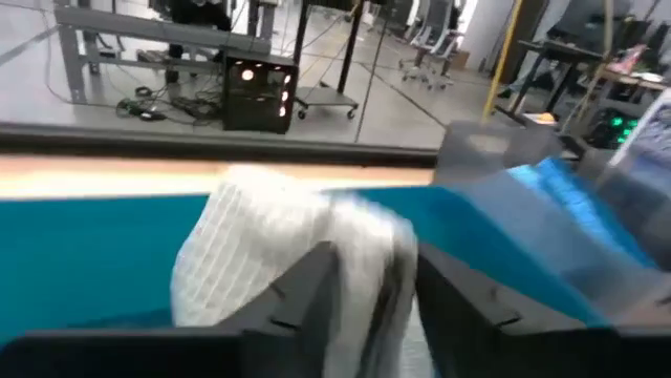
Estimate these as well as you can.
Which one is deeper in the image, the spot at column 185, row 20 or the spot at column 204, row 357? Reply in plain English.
Between the spot at column 185, row 20 and the spot at column 204, row 357, the one that lies farther from the camera is the spot at column 185, row 20.
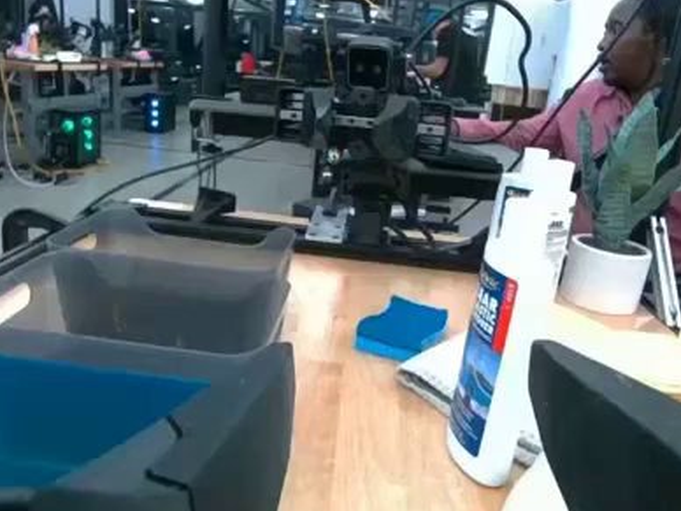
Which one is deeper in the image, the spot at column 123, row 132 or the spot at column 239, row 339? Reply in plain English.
Between the spot at column 123, row 132 and the spot at column 239, row 339, the one that lies farther from the camera is the spot at column 123, row 132.
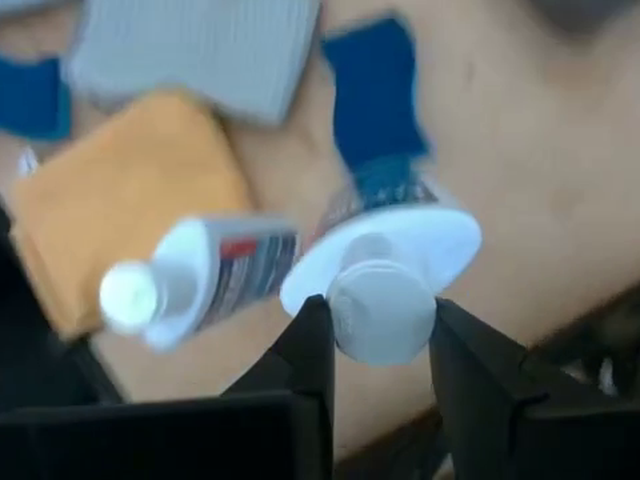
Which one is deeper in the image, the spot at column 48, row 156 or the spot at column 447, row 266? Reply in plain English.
Between the spot at column 48, row 156 and the spot at column 447, row 266, the one that lies farther from the camera is the spot at column 48, row 156.
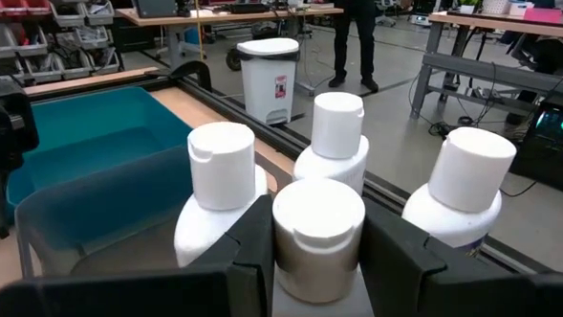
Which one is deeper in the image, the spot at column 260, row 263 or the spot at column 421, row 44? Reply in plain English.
Between the spot at column 260, row 263 and the spot at column 421, row 44, the one that lies farther from the camera is the spot at column 421, row 44.
